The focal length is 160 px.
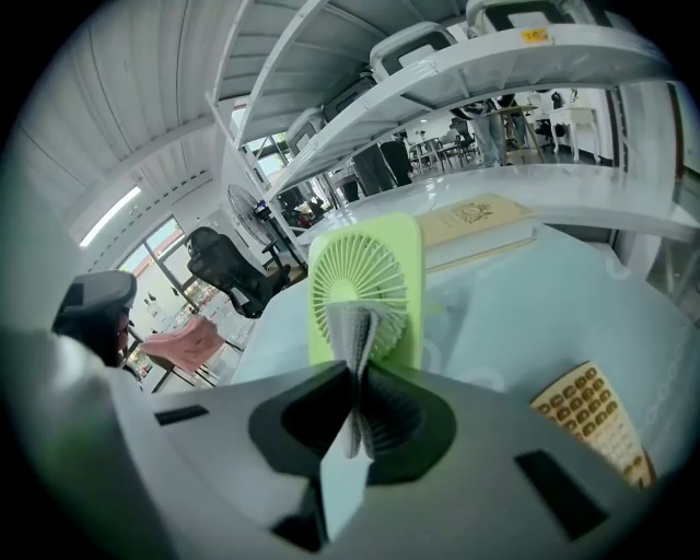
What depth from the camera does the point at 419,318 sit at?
0.10m

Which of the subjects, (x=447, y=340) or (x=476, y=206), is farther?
(x=476, y=206)

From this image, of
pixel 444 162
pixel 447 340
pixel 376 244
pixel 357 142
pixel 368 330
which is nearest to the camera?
pixel 368 330

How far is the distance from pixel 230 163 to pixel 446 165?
491.5 cm

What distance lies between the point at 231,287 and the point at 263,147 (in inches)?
42.67

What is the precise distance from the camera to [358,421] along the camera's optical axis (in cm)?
8.8

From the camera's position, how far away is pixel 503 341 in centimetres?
11.7

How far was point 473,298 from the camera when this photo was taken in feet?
0.56

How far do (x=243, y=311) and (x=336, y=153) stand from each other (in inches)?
53.50

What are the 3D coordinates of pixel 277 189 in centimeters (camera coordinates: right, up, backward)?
(-45.5, 51.0, -83.1)

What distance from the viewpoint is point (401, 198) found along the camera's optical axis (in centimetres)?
72.7

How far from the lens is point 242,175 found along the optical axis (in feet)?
10.09

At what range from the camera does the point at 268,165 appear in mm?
3655

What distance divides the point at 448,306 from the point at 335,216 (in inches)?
44.61

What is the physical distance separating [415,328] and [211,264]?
4.448ft

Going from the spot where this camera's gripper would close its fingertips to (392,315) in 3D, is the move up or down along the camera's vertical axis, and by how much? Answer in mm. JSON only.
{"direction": "up", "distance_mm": 28}

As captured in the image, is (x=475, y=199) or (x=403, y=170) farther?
(x=403, y=170)

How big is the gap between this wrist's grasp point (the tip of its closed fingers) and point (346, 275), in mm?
64

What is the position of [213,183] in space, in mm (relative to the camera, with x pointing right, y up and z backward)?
(-3141, 2092, -2649)

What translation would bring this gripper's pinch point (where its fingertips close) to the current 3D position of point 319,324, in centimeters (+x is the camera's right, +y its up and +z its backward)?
(-3.0, 0.5, -5.7)

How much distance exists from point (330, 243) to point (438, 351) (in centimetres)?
15.1

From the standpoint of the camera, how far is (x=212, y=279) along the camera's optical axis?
40.31 inches

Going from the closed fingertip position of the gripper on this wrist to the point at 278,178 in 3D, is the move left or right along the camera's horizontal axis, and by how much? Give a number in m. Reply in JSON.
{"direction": "left", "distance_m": 0.411}

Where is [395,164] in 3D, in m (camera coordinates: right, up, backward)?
(0.517, 1.489, -1.880)

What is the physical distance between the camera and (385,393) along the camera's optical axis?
0.237 ft

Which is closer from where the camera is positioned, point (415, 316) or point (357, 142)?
point (415, 316)

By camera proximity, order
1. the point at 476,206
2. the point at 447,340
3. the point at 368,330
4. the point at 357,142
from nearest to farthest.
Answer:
the point at 368,330 → the point at 447,340 → the point at 476,206 → the point at 357,142
